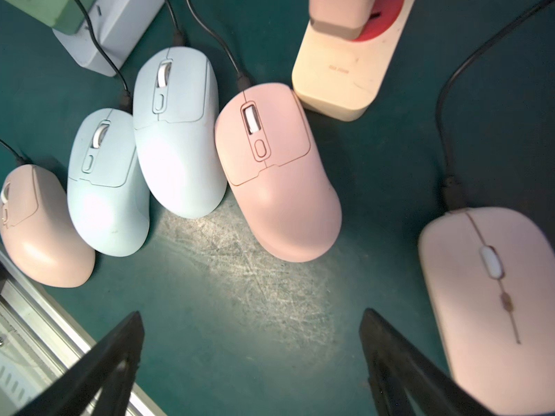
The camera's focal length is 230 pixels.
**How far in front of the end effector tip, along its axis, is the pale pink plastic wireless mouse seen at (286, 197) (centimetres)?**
6.0 centimetres.

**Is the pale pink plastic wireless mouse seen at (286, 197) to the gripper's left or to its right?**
Right.

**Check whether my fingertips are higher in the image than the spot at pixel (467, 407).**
Yes.

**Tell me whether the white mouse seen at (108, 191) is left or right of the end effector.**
Left.

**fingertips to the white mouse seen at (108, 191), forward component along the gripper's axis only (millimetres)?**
86 millimetres.

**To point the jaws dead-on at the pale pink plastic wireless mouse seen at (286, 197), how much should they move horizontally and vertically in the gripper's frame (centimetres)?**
Right by 2.3 centimetres / up by 2.8 centimetres.

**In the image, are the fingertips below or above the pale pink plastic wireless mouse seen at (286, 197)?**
Below.

